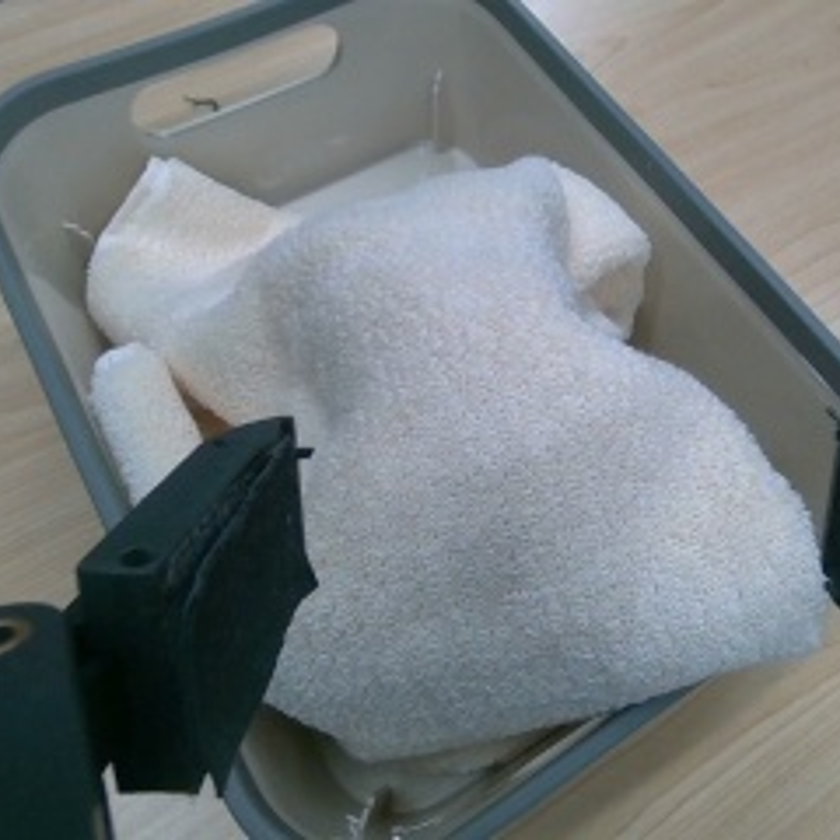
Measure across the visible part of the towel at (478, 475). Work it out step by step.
Real size ≈ 13.5 cm
Edge pixels: (357, 206), (587, 716)
Size in the image = sqrt((587 - 357)^2 + (716 - 206)^2) = 559 px
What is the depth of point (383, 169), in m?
0.343
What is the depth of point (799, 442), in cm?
24.0
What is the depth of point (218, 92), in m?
0.371
